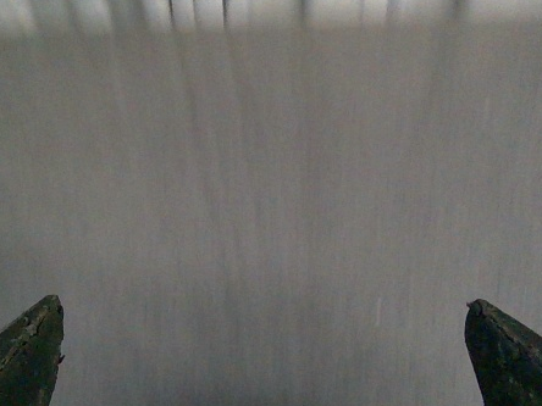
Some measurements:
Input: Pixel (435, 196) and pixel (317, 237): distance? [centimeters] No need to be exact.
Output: 8 centimeters
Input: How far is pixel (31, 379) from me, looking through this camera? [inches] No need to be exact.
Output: 3 inches
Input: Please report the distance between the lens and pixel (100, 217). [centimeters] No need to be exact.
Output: 32 centimeters
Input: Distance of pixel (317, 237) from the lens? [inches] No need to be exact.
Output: 12 inches
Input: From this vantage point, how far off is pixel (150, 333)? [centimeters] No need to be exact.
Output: 27 centimeters
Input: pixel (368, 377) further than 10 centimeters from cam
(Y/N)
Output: Y
